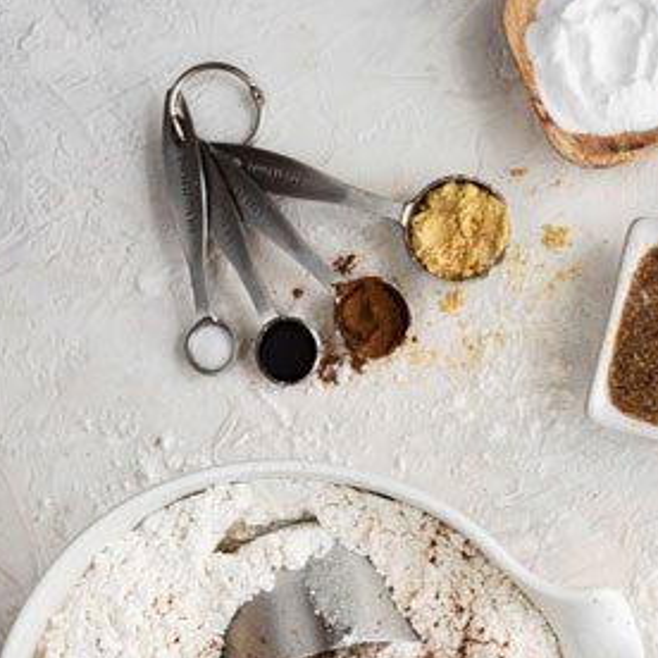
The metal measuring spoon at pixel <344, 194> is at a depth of 0.747 m.
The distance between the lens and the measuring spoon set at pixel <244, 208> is 0.757 m.
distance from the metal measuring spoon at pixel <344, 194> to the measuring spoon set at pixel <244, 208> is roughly 0.043 m
